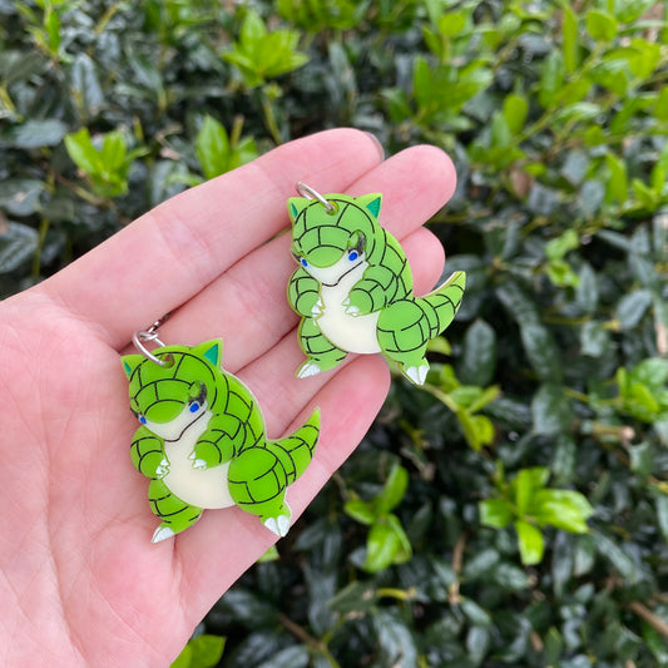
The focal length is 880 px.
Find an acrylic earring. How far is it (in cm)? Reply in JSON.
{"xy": [207, 438], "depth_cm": 17.5}
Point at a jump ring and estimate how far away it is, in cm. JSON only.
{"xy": [315, 196], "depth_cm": 18.5}
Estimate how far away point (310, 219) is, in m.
0.182
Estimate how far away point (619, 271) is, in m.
0.224
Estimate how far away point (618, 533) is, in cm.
22.5
